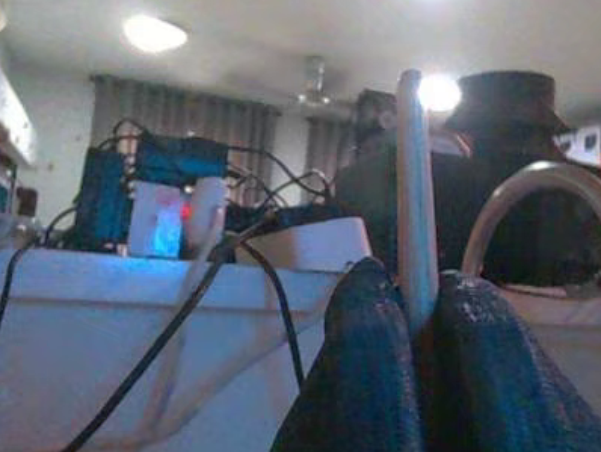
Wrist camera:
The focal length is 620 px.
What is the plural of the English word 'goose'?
Geese
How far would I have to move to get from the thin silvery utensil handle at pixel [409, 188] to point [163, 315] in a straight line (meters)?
0.421 m.
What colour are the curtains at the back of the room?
The curtains are grey.
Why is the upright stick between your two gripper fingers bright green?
The upright stick between my fingers isn't bright green; it's a pale, greyish colour.
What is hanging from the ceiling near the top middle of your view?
A ceiling fan
